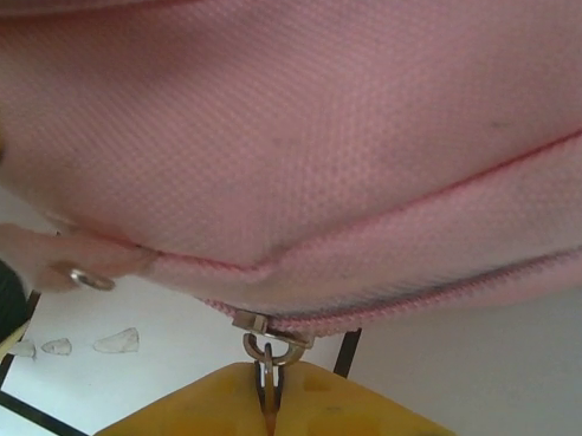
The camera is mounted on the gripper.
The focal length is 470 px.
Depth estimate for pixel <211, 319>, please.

13.4 cm.

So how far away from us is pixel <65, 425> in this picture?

13.3 cm.

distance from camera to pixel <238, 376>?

8.2 cm.

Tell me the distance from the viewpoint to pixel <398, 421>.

6.8 cm.

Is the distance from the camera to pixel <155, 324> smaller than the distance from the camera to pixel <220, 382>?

No.

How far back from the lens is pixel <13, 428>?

13.5 cm.

